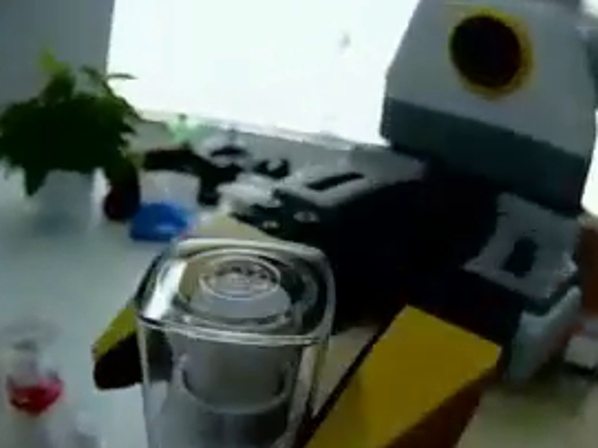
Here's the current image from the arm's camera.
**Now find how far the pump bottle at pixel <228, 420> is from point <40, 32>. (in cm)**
~262.5 cm

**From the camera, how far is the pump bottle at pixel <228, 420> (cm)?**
~6.1 cm

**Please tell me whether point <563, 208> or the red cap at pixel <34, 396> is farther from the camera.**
the red cap at pixel <34, 396>

